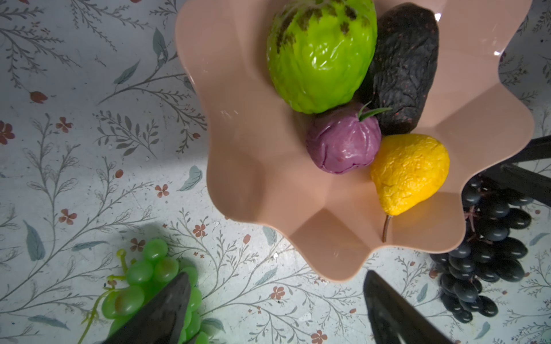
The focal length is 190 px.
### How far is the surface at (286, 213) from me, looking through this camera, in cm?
around 15.5 centimeters

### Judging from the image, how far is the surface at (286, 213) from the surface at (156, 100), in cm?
around 14.7 centimeters

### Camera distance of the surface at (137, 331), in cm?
around 6.2 centimeters

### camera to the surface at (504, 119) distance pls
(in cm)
around 14.6 centimeters

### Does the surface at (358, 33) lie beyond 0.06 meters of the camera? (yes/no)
yes

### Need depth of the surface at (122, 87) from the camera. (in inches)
around 6.6 inches

